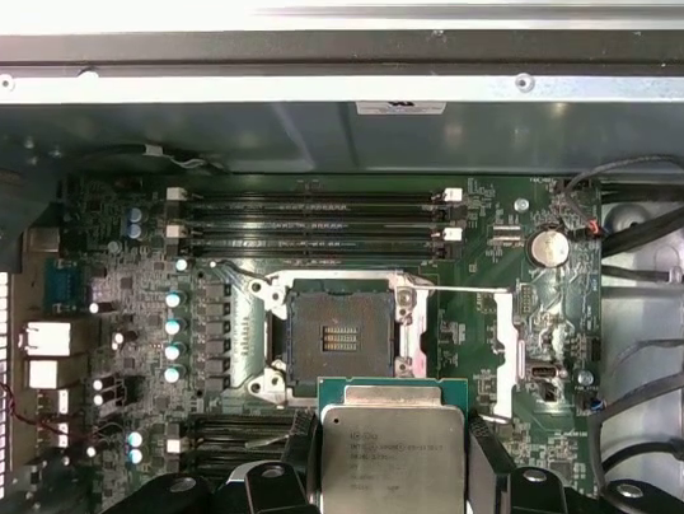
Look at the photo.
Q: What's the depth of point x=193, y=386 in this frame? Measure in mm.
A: The depth is 288 millimetres.
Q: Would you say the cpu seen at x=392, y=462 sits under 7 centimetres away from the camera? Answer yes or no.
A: No
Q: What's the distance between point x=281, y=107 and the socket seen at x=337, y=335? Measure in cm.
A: ~14.4 centimetres
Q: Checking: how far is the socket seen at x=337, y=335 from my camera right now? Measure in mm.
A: It's about 280 millimetres away.
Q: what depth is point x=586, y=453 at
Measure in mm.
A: 270 millimetres or so.
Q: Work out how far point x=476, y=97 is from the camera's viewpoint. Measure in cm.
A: About 13.1 centimetres from the camera.
